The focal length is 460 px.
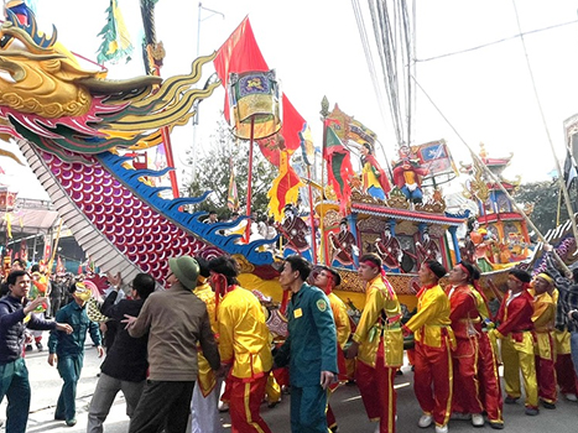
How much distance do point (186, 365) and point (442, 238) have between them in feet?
18.3

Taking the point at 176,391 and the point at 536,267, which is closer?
the point at 176,391

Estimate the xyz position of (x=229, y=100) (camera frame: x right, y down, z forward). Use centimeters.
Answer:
(-80, -154, 596)

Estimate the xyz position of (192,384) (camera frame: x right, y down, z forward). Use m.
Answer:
(-0.63, 1.08, 3.00)

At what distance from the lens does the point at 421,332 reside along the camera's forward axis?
472 centimetres

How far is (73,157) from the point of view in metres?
3.96

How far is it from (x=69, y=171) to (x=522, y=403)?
5.56 meters

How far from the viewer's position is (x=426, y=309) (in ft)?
14.9

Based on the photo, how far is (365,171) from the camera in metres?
7.74

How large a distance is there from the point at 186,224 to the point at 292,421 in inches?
72.6

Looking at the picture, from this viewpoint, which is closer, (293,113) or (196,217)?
(196,217)

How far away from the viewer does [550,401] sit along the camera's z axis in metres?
5.34

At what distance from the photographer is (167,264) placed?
13.3ft

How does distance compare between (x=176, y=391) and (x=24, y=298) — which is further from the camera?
(x=24, y=298)

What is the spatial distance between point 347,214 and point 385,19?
325 cm

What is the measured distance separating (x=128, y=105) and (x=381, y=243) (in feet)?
12.5

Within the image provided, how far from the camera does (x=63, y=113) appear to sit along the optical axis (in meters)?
3.83

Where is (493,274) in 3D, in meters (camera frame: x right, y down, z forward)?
(2.97, 0.82, 6.94)

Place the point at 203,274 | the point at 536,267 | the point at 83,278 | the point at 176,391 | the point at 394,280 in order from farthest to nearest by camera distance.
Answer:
the point at 536,267, the point at 394,280, the point at 83,278, the point at 203,274, the point at 176,391

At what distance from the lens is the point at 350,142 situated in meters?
7.52

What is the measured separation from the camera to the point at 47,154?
3.89 metres

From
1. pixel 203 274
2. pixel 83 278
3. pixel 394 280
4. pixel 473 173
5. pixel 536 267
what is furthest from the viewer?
pixel 473 173

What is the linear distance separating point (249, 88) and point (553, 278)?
430cm
